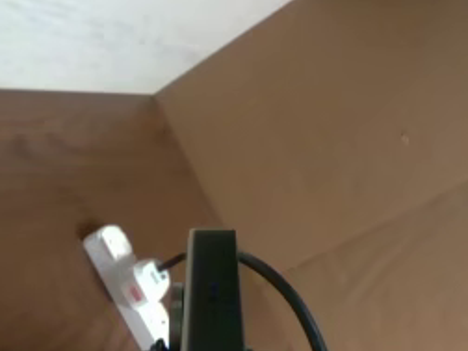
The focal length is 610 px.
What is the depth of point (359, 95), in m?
1.029
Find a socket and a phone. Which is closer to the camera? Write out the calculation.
Socket: at (125, 270), depth: about 72.0 cm
Phone: at (208, 338), depth: about 8.6 cm
Comparison: 8.6 < 72.0
Closer to the camera: phone
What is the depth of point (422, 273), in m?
1.020
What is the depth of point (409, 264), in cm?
102.5
